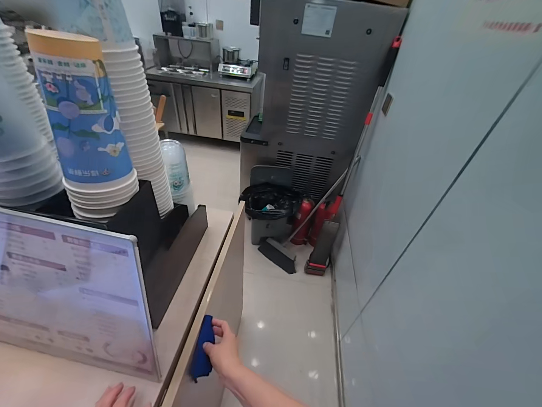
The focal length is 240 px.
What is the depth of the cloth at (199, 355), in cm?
51.6
